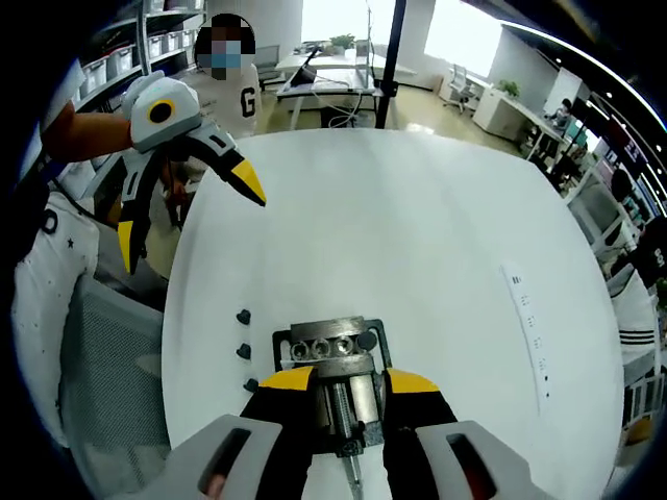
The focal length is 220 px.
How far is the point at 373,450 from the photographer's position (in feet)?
0.630

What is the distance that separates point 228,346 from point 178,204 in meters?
0.666

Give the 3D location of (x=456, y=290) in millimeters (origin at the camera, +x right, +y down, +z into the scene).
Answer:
(173, 40, 305)

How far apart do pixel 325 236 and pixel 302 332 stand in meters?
0.162

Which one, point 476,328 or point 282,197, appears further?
point 282,197

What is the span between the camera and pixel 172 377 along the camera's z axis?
20.8 cm

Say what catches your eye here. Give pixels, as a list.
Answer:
- grey mesh chair [104,376]

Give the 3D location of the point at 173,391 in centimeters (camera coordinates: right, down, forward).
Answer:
(-23.4, 17.5, 19.8)

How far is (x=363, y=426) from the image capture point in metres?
0.189

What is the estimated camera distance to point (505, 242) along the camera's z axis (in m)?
0.365

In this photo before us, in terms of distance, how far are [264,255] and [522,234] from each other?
53.6cm

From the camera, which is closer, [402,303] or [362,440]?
[362,440]

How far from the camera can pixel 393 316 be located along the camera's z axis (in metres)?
0.281

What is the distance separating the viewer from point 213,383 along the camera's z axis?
21.6cm

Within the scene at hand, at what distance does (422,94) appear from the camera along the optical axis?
314.9 centimetres

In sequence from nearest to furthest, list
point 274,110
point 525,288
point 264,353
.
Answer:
point 264,353 < point 525,288 < point 274,110

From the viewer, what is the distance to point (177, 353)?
0.226 meters

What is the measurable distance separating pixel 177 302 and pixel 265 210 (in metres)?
0.211
